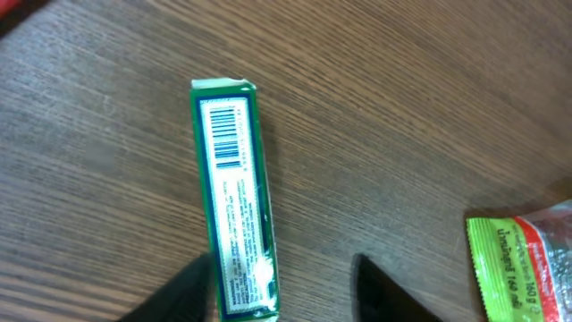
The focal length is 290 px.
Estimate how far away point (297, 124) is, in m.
0.15
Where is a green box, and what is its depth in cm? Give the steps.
Pixel: (223, 97)
Endpoints: (203, 204), (269, 196)
Apparent span = sqrt((269 - 203)**2 + (204 - 196)**2) = 66 px
True span ~ 2.5 cm
Depth = focal length * true span / apparent span = 290 * 2.5 / 66 = 11.0 cm
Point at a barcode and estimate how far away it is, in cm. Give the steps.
Pixel: (223, 119)
Endpoints: (221, 108), (228, 168)
Apparent span = sqrt((228 - 221)**2 + (168 - 108)**2) = 60 px
True span ~ 2.3 cm
Depth = focal length * true span / apparent span = 290 * 2.3 / 60 = 11.1 cm
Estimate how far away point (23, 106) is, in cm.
11.9
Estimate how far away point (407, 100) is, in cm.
17.1
